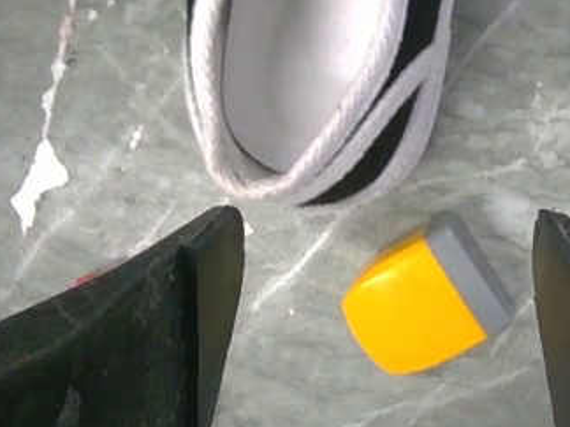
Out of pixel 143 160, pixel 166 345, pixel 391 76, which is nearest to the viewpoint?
pixel 166 345

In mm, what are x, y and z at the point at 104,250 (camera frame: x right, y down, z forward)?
(-69, 13, 319)

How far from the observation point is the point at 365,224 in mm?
287

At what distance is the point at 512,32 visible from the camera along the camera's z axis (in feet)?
0.829

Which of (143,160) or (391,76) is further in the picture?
(143,160)

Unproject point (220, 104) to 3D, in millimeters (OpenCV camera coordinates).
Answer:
(-16, -29, 206)

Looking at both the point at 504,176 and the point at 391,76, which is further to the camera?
the point at 504,176

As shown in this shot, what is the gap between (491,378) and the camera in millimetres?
291

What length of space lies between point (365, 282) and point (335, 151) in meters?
0.084

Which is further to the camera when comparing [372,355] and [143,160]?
[143,160]

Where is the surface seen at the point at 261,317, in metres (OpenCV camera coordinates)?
(-0.008, 0.040, 0.309)

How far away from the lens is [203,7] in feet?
0.658

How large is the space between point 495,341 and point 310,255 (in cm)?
7.7

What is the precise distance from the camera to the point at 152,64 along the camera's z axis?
0.292m

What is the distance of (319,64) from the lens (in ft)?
0.787

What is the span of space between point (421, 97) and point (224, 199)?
0.103 m

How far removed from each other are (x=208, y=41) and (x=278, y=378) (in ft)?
0.521

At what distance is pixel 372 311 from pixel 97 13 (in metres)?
0.149

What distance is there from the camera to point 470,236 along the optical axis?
0.888 ft

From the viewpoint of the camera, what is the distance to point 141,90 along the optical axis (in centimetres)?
29.6

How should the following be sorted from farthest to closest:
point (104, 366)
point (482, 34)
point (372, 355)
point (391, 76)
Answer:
point (372, 355) → point (482, 34) → point (391, 76) → point (104, 366)

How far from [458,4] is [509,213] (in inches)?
3.06

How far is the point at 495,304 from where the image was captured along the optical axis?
0.260 metres
